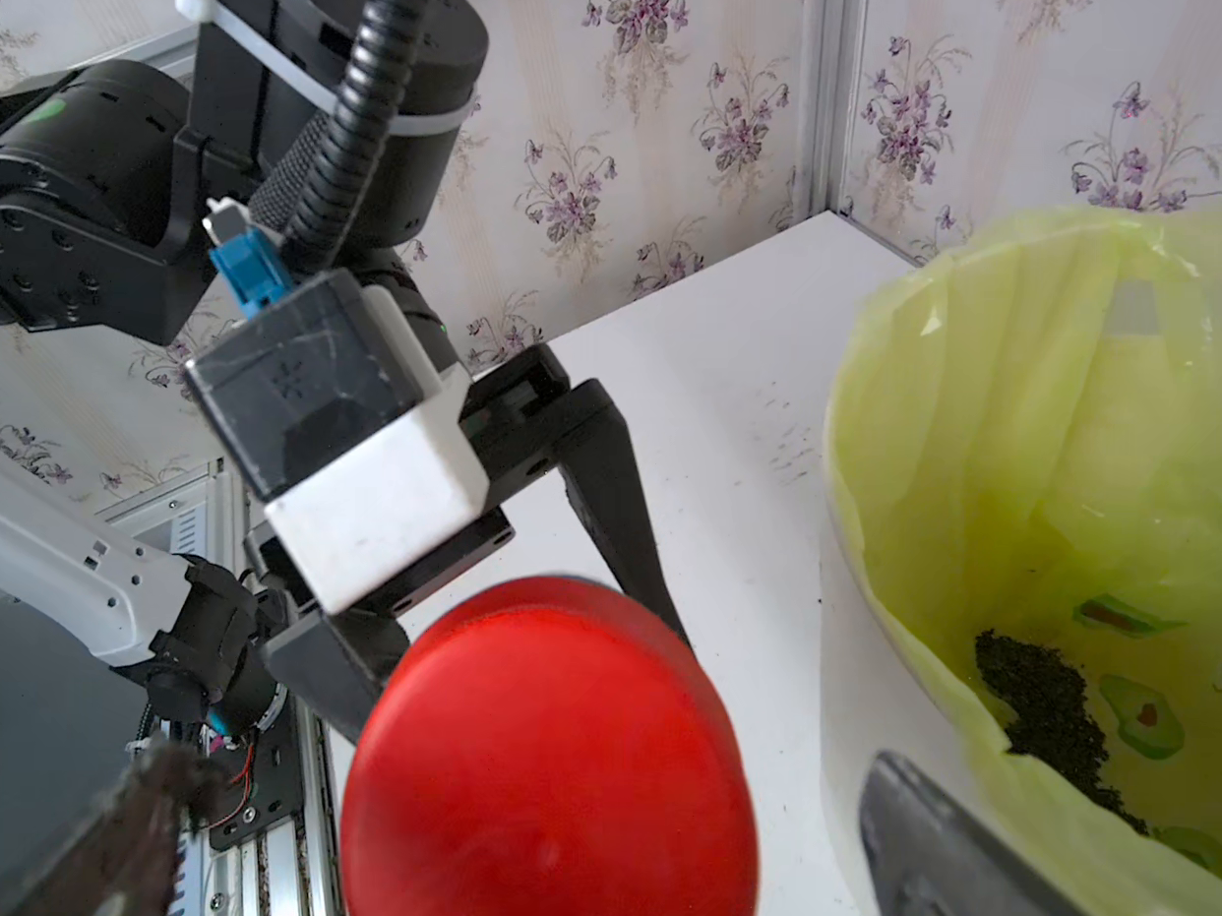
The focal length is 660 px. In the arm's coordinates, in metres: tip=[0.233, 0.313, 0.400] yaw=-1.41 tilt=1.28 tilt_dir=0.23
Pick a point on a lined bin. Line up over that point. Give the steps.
Lined bin: at (1098, 459)
Going straight down, the gripper lands at: (518, 790)
Offset right in the image ≈ 0.239 m
Offset up in the image ≈ 0.181 m
Image right, in the arm's axes = (cos(yaw), sin(yaw)) = (cos(-1.41), sin(-1.41)) = (0.160, -0.987)
Image up, in the arm's axes = (-sin(yaw), cos(yaw)) = (0.987, 0.160)
Move = offset right × image right + offset up × image up = 0.239 × (0.160, -0.987) + 0.181 × (0.987, 0.160) = (0.217, -0.207) m
Target = tip + move = (0.233, 0.313) + (0.217, -0.207) = (0.450, 0.106) m
Distance to move = √(0.217² + (-0.207)²) = 0.300 m
Lined up before moving (within 0.02 m)? 0.300 ≥ 0.02, so no
